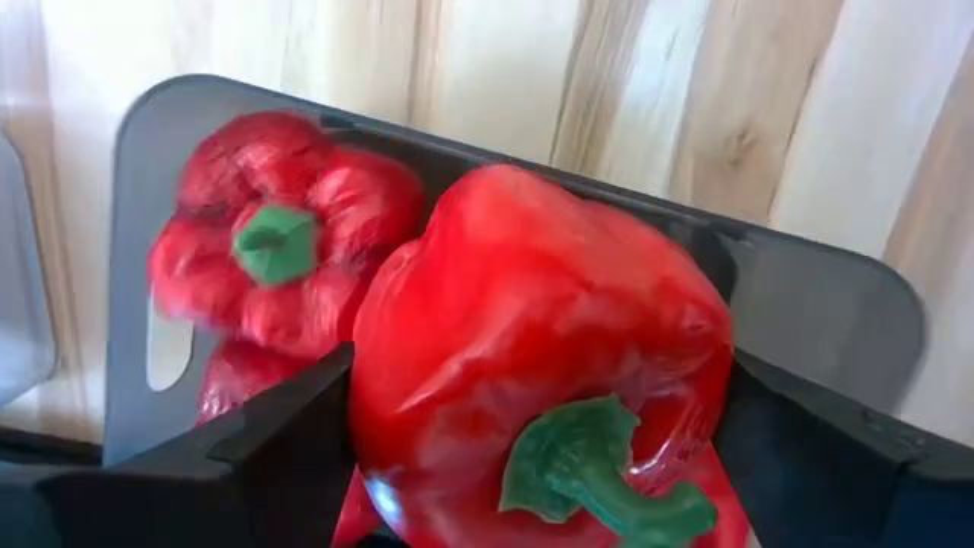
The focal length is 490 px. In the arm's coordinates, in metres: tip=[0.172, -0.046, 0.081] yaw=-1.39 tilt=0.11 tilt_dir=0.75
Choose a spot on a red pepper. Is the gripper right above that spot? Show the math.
Red pepper: pixel (550, 379)
Going straight down, the gripper lands at: (536, 364)
Error right in the image: about 0.001 m
Error up in the image: about 0.013 m (measured parallel to the ground, though from here the point appears below the landing spot)
Image right, in the arm's axes = (cos(yaw), sin(yaw)) = (cos(-1.39), sin(-1.39)) = (0.180, -0.984)
Image up, in the arm's axes = (-sin(yaw), cos(yaw)) = (0.984, 0.180)
Move = error right * image right + error up * image up = 0.001 * (0.180, -0.984) + 0.013 * (0.984, 0.180) = (0.013, 0.001) m
Target = tip + move = (0.172, -0.046) + (0.013, 0.001) = (0.185, -0.045) m
Length of the move = sqrt(0.013^2 + 0.001^2) = 0.013 m
Lined up (within 0.02 m)? 0.013 < 0.02, so yes
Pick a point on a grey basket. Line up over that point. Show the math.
Grey basket: pixel (198, 105)
Going straight down, the gripper lands at: (536, 364)
Error right in the image: about -0.131 m
Error up in the image: about 0.065 m
Image right, in the arm's axes = (cos(yaw), sin(yaw)) = (cos(-1.39), sin(-1.39)) = (0.180, -0.984)
Image up, in the arm's axes = (-sin(yaw), cos(yaw)) = (0.984, 0.180)
Move = error right * image right + error up * image up = -0.131 * (0.180, -0.984) + 0.065 * (0.984, 0.180) = (0.040, 0.141) m
Target = tip + move = (0.172, -0.046) + (0.040, 0.141) = (0.212, 0.095) m
Length of the move = sqrt(0.040^2 + 0.141^2) = 0.147 m
Already lined up (within 0.02 m)? 0.147 >= 0.02, so no
